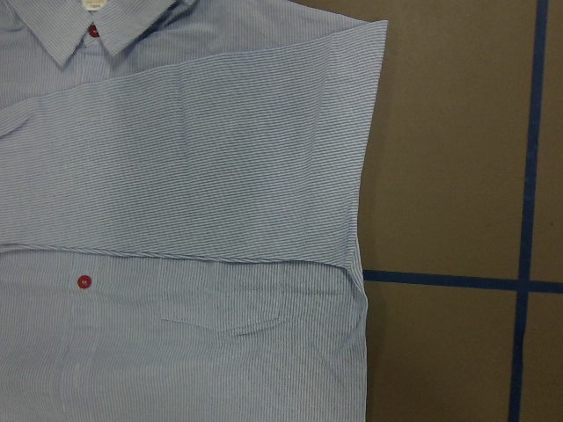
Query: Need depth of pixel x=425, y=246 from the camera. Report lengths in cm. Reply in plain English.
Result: The camera is separated from pixel x=425, y=246 by 36.7 centimeters.
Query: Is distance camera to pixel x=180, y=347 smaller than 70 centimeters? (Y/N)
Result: Y.
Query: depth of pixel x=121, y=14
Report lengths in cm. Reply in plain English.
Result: Pixel x=121, y=14 is at a depth of 38.2 centimeters.
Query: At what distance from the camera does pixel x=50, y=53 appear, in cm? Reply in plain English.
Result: In camera coordinates, pixel x=50, y=53 has a depth of 38.5 centimeters.
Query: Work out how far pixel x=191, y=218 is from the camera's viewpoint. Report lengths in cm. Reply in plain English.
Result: From where the picture was taken, pixel x=191, y=218 is about 37.6 centimeters away.
